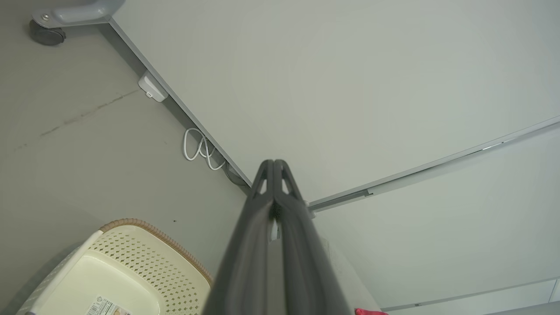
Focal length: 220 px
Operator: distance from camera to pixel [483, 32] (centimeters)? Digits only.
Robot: 53.6
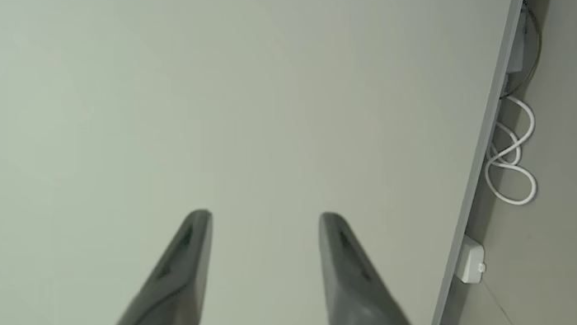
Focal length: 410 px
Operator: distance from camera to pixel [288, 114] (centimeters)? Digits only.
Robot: 72.7
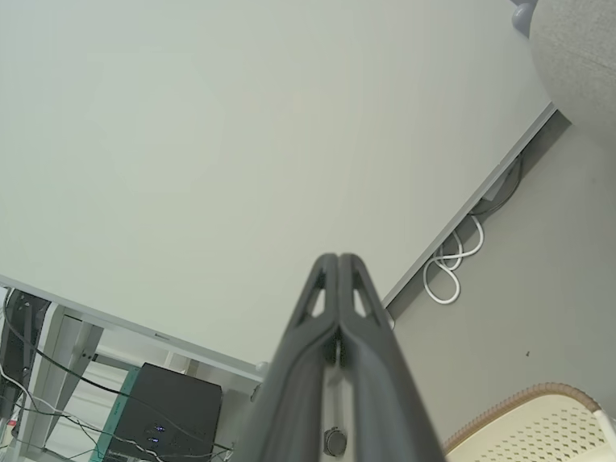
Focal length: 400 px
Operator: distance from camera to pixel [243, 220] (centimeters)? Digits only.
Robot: 80.7
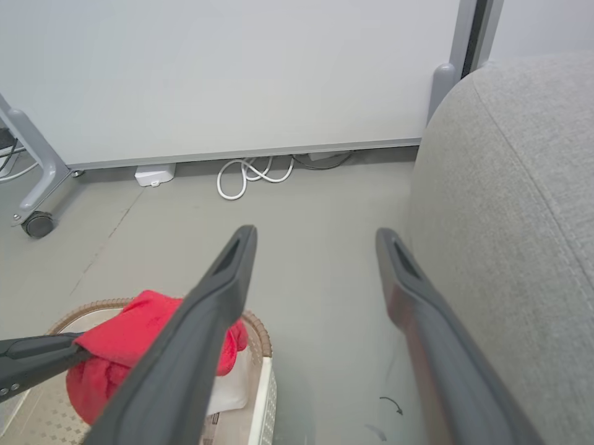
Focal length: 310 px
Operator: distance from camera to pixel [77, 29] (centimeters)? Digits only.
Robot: 56.5
